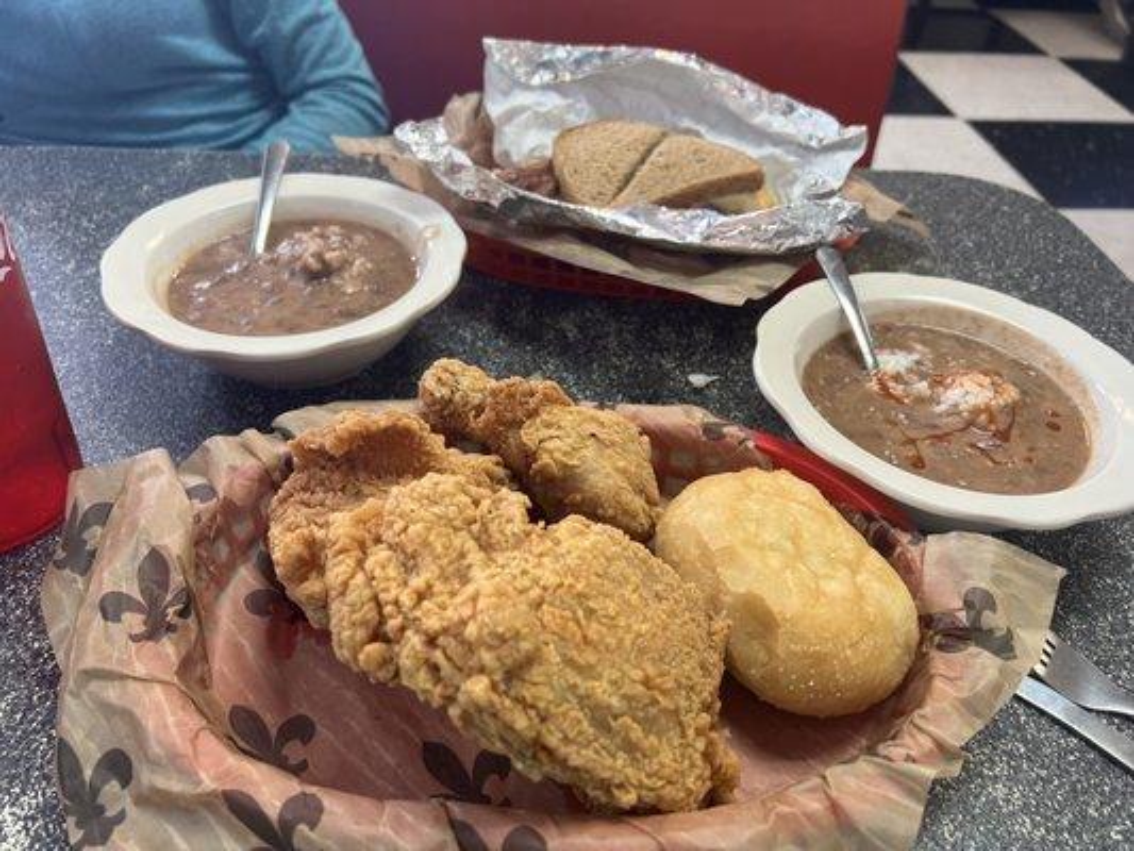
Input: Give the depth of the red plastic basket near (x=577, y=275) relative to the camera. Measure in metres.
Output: approx. 0.78 m
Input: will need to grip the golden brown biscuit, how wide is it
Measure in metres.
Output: approx. 0.06 m
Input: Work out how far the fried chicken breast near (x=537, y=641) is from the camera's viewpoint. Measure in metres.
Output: approx. 0.50 m
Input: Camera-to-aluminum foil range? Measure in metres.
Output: approx. 0.95 m
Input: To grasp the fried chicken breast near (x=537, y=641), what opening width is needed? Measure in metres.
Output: approx. 0.08 m
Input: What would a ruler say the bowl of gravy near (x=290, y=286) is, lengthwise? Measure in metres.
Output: approx. 0.17 m
